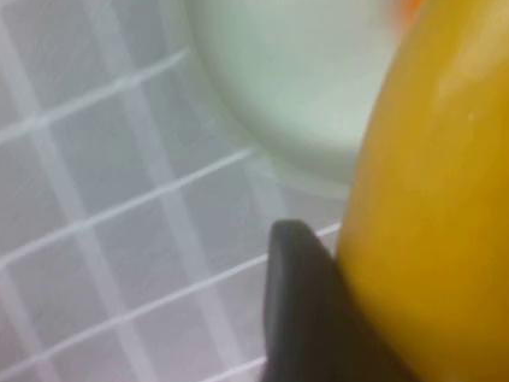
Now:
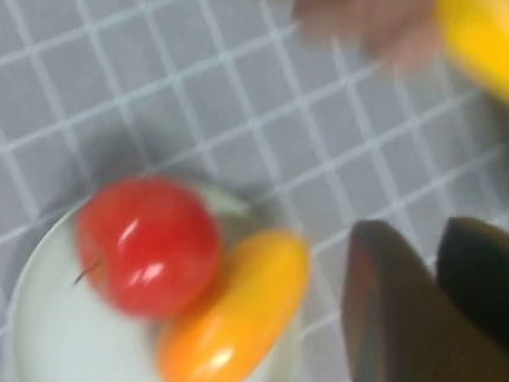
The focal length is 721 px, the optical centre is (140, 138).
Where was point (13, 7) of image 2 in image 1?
out of view
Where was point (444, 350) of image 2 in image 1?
on the gripper
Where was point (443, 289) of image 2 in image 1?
on the gripper
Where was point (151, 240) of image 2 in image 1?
out of view
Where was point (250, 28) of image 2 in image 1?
out of view
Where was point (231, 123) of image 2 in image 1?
out of view
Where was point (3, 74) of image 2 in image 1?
out of view
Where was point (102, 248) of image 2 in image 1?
out of view
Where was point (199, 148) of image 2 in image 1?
out of view
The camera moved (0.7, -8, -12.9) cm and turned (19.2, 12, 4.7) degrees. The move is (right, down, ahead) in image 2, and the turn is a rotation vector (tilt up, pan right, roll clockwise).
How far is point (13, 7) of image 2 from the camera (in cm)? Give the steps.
In image 1: out of view, so can't triangulate
Depth by eye ≈ 44.9 cm
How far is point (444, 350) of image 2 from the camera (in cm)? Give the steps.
In image 1: it moves with the camera, so can't triangulate
Depth by eye ≈ 7.4 cm
